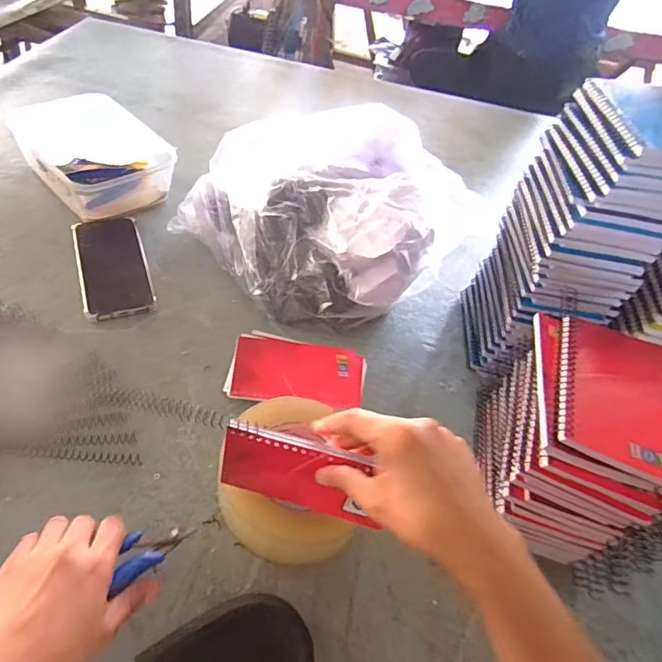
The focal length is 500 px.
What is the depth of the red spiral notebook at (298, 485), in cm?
36.8
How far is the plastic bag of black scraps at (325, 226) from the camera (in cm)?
62.6
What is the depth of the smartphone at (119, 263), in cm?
62.2
